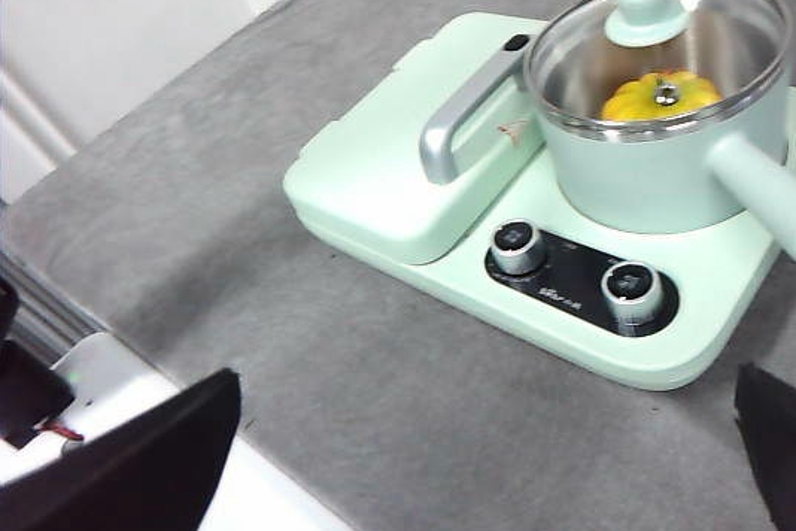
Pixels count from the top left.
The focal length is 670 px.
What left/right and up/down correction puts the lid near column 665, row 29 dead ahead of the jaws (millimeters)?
right by 103 mm; up by 38 mm
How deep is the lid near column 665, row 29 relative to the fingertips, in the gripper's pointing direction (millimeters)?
about 300 mm
